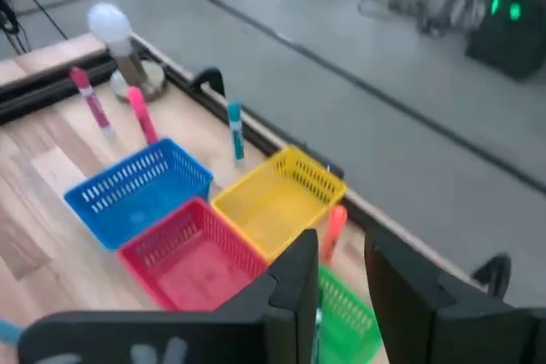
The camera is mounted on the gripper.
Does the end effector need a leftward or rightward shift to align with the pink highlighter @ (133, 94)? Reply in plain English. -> Pretty sure it's left.
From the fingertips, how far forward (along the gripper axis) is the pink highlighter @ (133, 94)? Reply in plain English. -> Approximately 363 mm.
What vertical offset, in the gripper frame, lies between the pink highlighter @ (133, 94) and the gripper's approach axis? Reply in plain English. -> 13 mm up in the wrist view.
